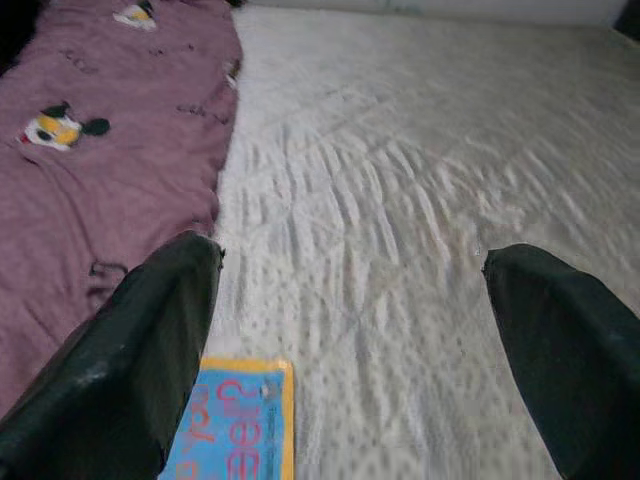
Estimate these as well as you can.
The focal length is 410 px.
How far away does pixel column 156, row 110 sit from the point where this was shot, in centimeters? 69.8 cm.
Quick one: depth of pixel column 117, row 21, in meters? 0.901 m.
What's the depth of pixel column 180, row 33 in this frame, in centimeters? 91.1 cm.
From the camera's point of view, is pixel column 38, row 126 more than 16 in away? Yes.
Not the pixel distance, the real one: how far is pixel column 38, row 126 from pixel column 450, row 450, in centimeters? 72.4 cm.
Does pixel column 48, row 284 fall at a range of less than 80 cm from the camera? Yes.
